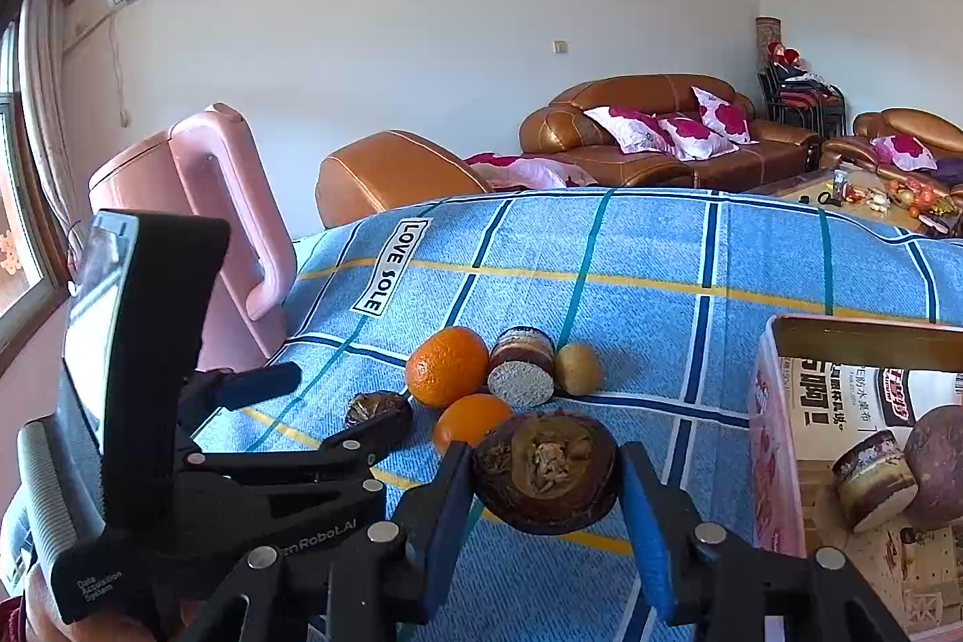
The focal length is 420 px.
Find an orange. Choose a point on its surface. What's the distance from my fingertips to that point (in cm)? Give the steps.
Where the fingertips would meet: pixel (546, 458), depth ≈ 12.9 cm
Orange: pixel (448, 364), depth ≈ 20.6 cm
Forward = object depth - fingertip depth = 20.6 - 12.9 = 7.7 cm
Right of the fingertips ≈ -4.8 cm
Down from the fingertips ≈ -2.6 cm
Distance = sqrt(forward^2 + right^2 + down^2) = sqrt(7.7^2 + (-4.8)^2 + (-2.6)^2) = 9.4 cm
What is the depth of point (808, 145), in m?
2.39
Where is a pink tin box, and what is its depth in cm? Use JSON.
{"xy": [796, 331], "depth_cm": 17.6}
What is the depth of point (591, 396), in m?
0.22
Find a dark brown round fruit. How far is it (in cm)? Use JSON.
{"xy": [546, 475], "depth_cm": 10.3}
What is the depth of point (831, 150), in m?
2.31
